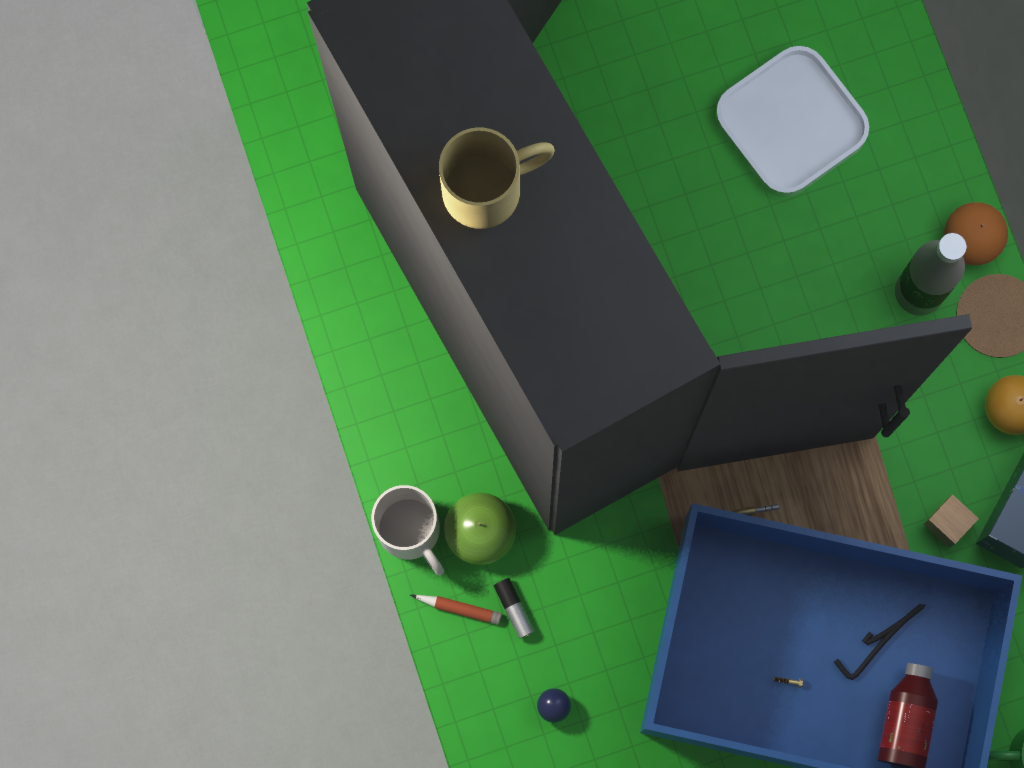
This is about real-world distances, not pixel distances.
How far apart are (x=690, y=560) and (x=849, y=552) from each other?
7.41 inches

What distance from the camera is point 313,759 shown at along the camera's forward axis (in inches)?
141.17

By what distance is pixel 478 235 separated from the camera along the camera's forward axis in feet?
7.38

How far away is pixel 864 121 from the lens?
115.09 inches

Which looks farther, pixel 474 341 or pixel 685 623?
pixel 685 623

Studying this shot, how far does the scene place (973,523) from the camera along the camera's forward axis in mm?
2814

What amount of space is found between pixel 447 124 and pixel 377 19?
0.12 metres

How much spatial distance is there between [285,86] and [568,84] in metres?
0.35

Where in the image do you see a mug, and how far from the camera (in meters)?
(1013,752), 2.742 meters

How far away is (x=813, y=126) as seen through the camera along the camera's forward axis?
2.94m

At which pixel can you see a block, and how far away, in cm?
(951, 521), 281.5 cm

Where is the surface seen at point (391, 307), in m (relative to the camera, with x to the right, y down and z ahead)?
(-0.145, -0.092, 2.907)

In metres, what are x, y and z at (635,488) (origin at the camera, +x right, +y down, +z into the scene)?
(0.146, 0.123, 2.846)

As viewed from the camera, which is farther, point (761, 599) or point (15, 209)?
point (15, 209)

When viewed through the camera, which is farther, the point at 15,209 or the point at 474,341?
the point at 15,209

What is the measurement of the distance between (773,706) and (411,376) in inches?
22.79

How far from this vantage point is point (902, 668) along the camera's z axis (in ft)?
9.26

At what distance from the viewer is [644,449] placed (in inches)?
99.66

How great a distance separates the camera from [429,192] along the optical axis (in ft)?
7.40
